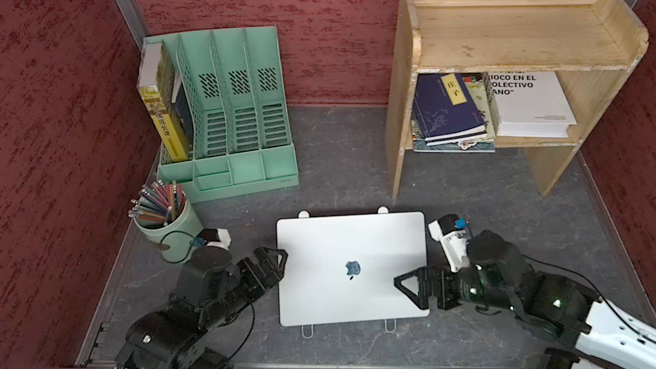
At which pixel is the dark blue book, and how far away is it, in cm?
(446, 112), 88.8 cm
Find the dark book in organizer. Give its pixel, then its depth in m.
(181, 103), 1.015 m
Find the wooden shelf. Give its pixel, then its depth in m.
(592, 37), 0.758 m
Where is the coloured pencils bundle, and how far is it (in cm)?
(157, 203), 86.5 cm
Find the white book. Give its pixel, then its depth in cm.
(526, 103), 89.4 cm
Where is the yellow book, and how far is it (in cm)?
(150, 75), 91.3 cm
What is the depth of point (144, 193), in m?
0.841
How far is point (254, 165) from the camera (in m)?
1.023
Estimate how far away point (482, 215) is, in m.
1.007
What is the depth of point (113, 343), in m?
0.816
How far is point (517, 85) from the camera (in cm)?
92.7
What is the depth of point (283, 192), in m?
1.049
